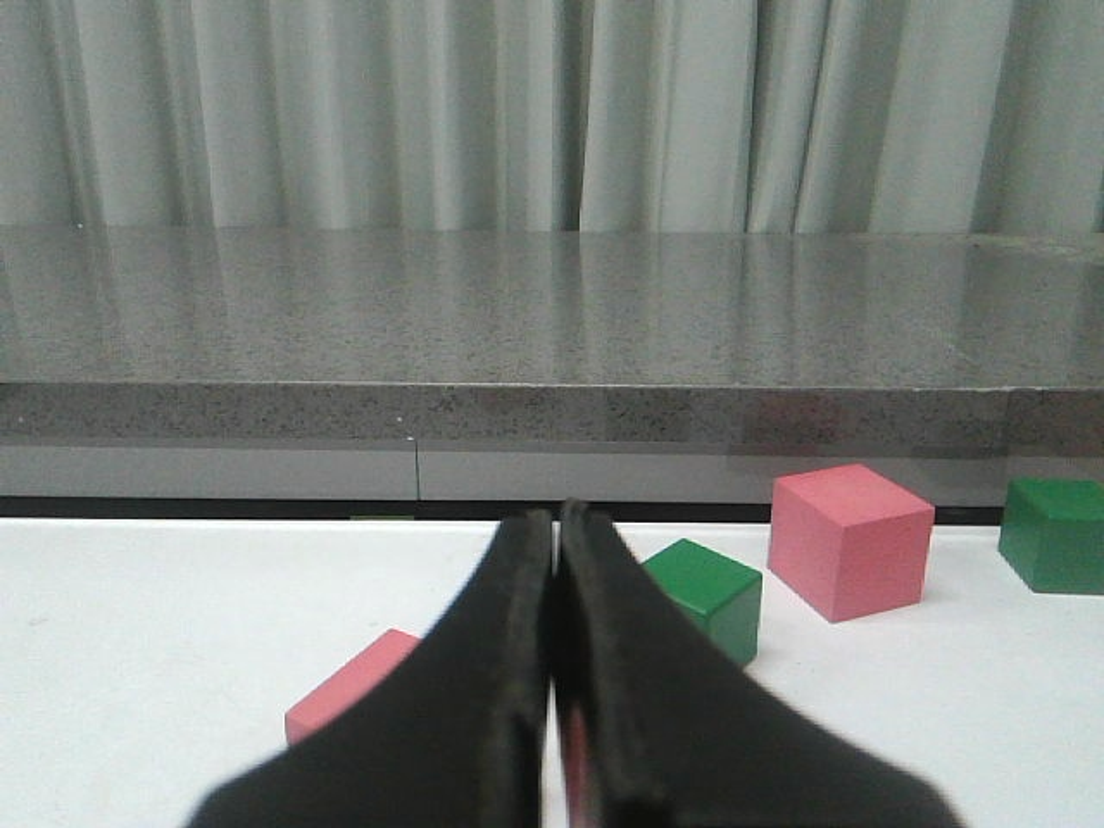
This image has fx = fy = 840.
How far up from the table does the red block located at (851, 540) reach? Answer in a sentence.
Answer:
The red block located at (851, 540) rises 2.4 inches from the table.
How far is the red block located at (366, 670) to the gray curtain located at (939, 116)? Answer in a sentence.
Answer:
The actual distance between the red block located at (366, 670) and the gray curtain located at (939, 116) is close to 41.5 inches.
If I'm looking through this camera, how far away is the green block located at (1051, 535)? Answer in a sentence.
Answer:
The depth at the green block located at (1051, 535) is 18.6 inches.
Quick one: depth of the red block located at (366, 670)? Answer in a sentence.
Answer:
The distance from the camera to the red block located at (366, 670) is 13.3 inches.
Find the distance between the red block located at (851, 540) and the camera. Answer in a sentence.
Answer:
The red block located at (851, 540) sits 17.5 inches from the camera.
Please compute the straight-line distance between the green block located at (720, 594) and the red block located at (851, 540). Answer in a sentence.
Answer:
The red block located at (851, 540) lies at a distance from the green block located at (720, 594) of about 3.6 inches.
